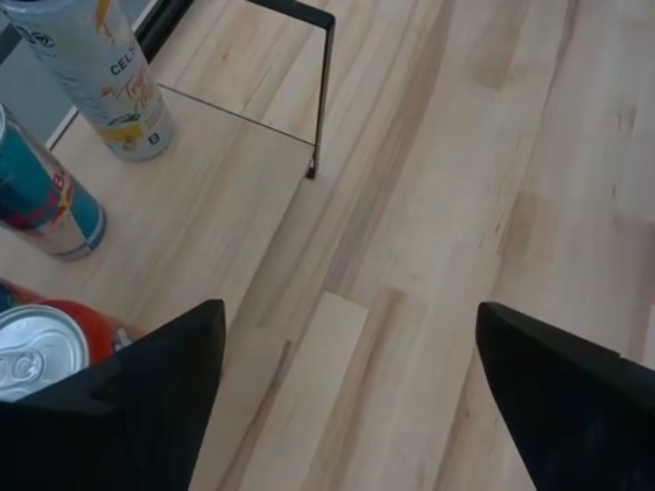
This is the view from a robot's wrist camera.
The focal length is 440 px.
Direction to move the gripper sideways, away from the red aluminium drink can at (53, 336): right.
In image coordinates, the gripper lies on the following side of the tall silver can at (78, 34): right.
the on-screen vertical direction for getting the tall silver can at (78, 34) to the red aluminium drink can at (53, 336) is down
